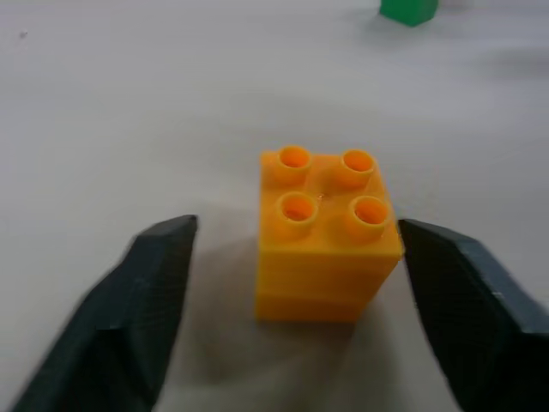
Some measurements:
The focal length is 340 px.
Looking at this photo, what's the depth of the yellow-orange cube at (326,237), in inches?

3.1 in.

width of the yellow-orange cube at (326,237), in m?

0.032 m.

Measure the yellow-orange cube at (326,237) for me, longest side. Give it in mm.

48 mm.

